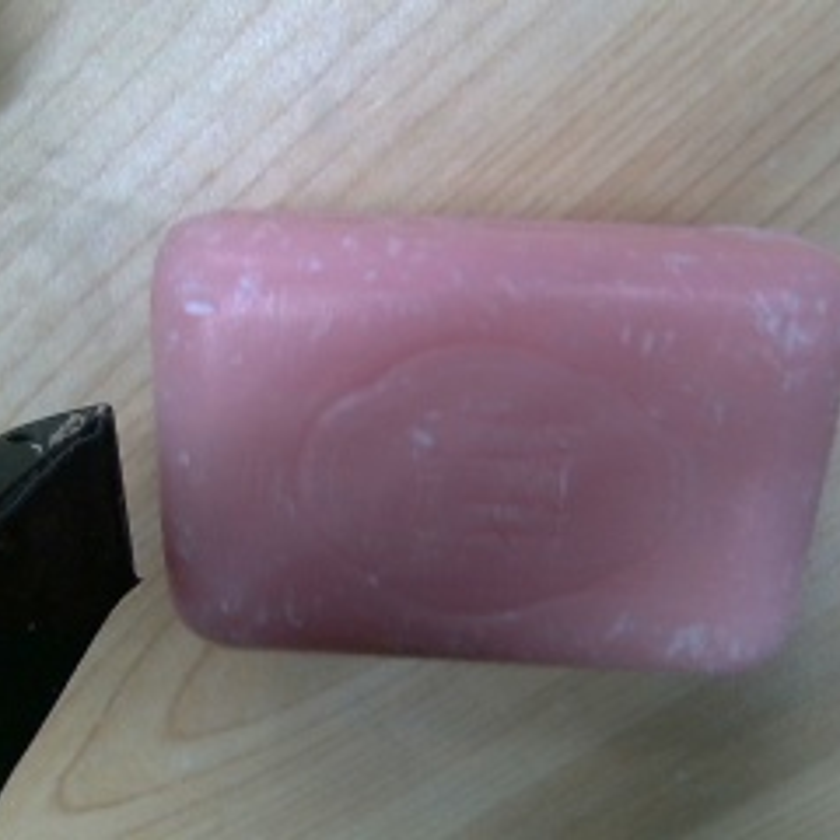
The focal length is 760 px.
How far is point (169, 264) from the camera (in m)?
0.065
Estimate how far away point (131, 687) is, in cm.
12.9
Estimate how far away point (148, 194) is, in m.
0.103
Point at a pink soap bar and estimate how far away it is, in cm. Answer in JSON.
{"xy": [498, 414], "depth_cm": 6.4}
